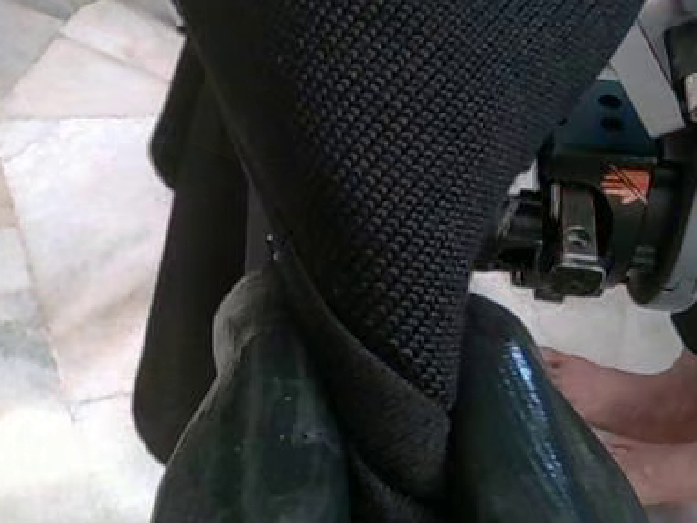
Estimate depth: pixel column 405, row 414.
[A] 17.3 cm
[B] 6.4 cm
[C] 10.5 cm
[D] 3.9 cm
B
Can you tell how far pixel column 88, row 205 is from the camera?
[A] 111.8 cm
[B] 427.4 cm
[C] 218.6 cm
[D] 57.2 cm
A
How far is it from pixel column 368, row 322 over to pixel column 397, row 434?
1.0 cm.
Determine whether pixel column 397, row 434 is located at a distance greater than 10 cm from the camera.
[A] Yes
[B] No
B
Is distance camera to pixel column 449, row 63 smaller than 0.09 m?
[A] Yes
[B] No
A
